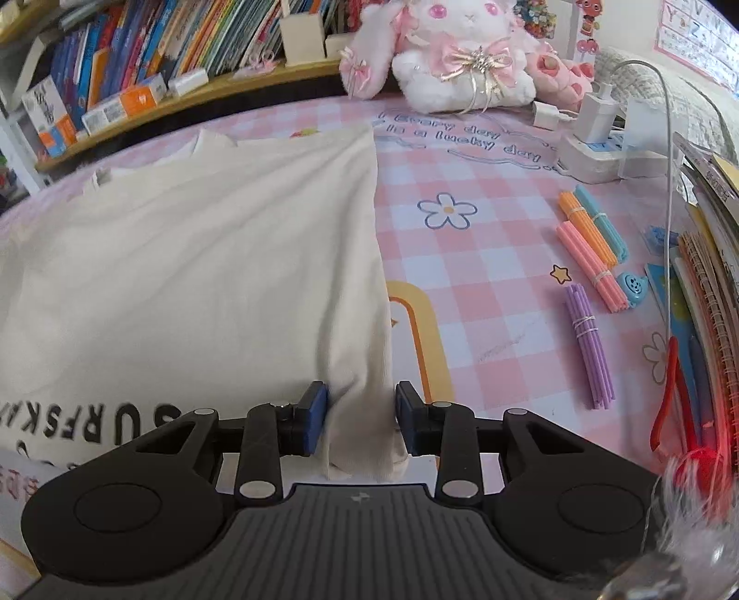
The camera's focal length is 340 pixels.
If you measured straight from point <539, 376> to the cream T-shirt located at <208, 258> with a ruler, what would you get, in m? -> Looks like 0.217 m.
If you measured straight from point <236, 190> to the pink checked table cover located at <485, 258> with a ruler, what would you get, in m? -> Looks like 0.195 m.
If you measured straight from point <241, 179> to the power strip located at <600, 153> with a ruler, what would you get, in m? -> Looks like 0.323 m.
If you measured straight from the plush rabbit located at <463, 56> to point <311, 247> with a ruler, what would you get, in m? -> Looks like 0.265 m.
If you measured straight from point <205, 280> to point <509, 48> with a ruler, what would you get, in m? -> Looks like 0.375 m.
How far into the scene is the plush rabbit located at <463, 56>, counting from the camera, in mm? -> About 271 mm from the camera.
